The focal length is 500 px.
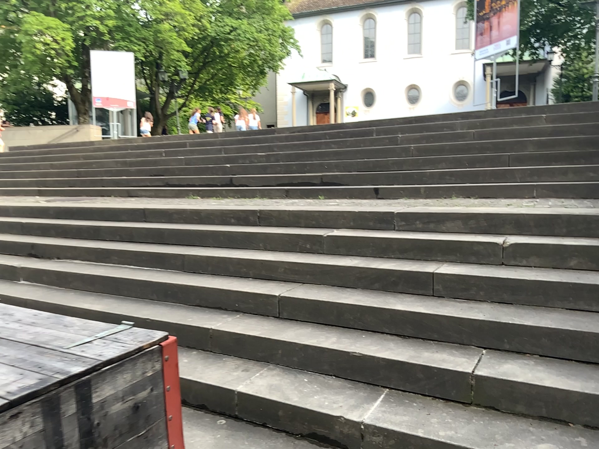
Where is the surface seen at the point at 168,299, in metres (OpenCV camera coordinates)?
(-0.85, 0.50, 3.37)

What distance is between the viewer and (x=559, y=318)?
233cm

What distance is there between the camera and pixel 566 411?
79.3 inches

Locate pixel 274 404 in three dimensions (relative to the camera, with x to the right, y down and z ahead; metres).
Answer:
(-0.10, 0.83, 2.31)

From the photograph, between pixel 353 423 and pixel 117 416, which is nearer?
pixel 117 416

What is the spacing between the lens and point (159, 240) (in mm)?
4266

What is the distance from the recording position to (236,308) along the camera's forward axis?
10.3ft

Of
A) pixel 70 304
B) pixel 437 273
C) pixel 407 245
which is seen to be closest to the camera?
pixel 437 273

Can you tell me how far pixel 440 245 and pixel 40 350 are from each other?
7.93 ft

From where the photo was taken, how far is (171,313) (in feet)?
10.4

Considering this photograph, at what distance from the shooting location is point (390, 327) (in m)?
2.63

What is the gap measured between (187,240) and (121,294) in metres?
0.77

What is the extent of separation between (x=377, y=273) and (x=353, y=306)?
0.33 m

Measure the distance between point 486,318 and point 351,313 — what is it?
722 mm

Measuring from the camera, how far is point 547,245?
285 centimetres

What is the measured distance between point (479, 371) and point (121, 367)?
1.54 meters

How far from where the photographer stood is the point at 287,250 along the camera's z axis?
3.64 metres

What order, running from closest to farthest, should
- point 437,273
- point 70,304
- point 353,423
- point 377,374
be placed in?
point 353,423 < point 377,374 < point 437,273 < point 70,304

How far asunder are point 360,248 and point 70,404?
2367mm

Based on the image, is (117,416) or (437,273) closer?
(117,416)

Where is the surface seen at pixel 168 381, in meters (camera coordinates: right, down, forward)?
(-0.40, 0.49, 1.58)

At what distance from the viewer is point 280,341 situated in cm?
267
